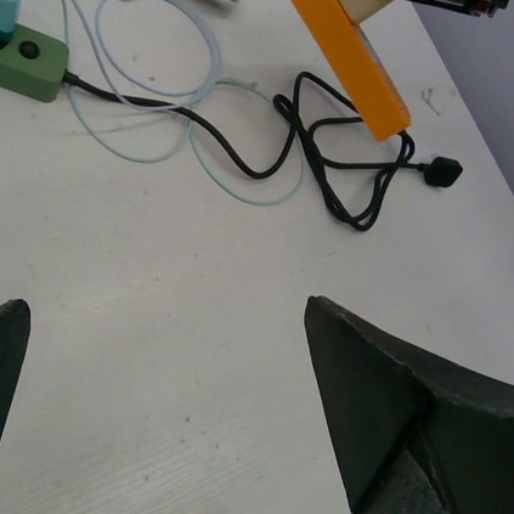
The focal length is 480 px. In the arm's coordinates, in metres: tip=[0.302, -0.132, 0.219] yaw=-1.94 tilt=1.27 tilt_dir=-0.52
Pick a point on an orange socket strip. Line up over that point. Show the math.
Orange socket strip: pixel (340, 39)
Where the gripper would land: (46, 369)
Error right in the picture ≈ 0.182 m
Error up in the picture ≈ 0.254 m
Picture right, in the arm's axes = (cos(yaw), sin(yaw)) = (cos(-1.94), sin(-1.94)) = (-0.361, -0.933)
Picture up, in the arm's axes = (-sin(yaw), cos(yaw)) = (0.933, -0.361)
Move = error right × picture right + error up × picture up = 0.182 × (-0.361, -0.933) + 0.254 × (0.933, -0.361) = (0.171, -0.262) m
Goal = tip + move = (0.302, -0.132) + (0.171, -0.262) = (0.473, -0.394) m
Distance to move = √(0.171² + (-0.262)²) = 0.313 m
Lined up already (within 0.02 m)? 0.313 ≥ 0.02, so no
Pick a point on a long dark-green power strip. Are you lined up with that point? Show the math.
Long dark-green power strip: pixel (35, 77)
Where the gripper would land: (46, 369)
Error right in the picture ≈ -0.038 m
Error up in the picture ≈ 0.220 m
Picture right, in the arm's axes = (cos(yaw), sin(yaw)) = (cos(-1.94), sin(-1.94)) = (-0.361, -0.933)
Picture up, in the arm's axes = (-sin(yaw), cos(yaw)) = (0.933, -0.361)
Move = error right × picture right + error up × picture up = -0.038 × (-0.361, -0.933) + 0.220 × (0.933, -0.361) = (0.219, -0.044) m
Goal = tip + move = (0.302, -0.132) + (0.219, -0.044) = (0.521, -0.176) m
Distance to move = √(0.219² + (-0.044)²) = 0.223 m
Lined up (within 0.02 m)? 0.223 ≥ 0.02, so no
